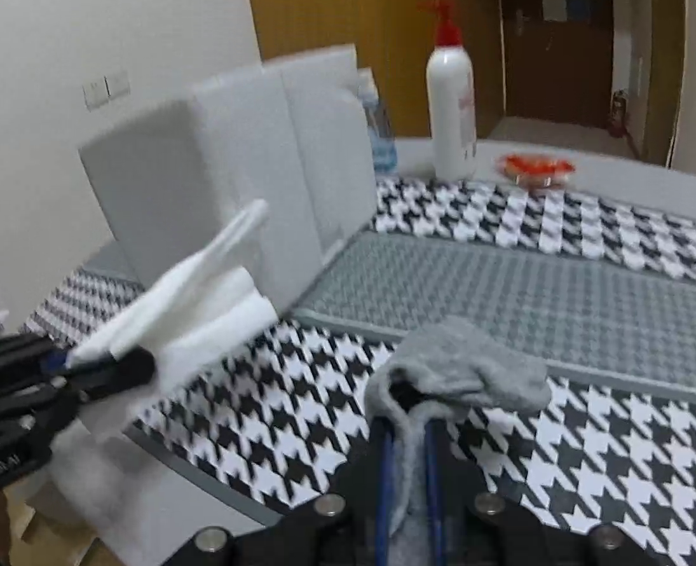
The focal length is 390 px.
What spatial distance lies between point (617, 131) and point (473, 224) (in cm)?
351.3

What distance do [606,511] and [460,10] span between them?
2.621 meters

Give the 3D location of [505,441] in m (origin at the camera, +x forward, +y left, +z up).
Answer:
(0.159, -0.072, -0.073)

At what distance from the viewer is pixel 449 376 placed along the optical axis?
5.34 inches

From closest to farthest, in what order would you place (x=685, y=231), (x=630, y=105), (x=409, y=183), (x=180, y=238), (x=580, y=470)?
1. (x=580, y=470)
2. (x=180, y=238)
3. (x=685, y=231)
4. (x=409, y=183)
5. (x=630, y=105)

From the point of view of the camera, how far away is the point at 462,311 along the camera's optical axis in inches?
9.33

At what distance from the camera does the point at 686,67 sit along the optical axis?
1.086 meters

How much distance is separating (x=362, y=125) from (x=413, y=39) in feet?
4.992

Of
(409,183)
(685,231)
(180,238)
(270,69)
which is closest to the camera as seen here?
(270,69)

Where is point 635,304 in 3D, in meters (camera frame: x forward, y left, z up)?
(0.208, -0.190, -0.009)

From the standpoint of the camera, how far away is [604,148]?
248.3 centimetres

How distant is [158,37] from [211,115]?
1348 millimetres

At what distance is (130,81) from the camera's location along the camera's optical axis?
104.3 centimetres

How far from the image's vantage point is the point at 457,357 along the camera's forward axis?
14.1 centimetres

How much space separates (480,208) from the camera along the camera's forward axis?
0.345 meters

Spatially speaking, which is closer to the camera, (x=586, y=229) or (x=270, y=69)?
(x=270, y=69)

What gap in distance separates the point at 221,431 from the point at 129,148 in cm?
18.4

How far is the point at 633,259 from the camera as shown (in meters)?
0.245

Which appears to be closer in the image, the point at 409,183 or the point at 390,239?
the point at 390,239

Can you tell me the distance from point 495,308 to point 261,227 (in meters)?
0.150

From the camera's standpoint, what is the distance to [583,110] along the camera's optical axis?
2.939m

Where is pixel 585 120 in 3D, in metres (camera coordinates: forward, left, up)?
(2.972, -2.163, 1.632)

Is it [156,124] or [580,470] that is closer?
[580,470]
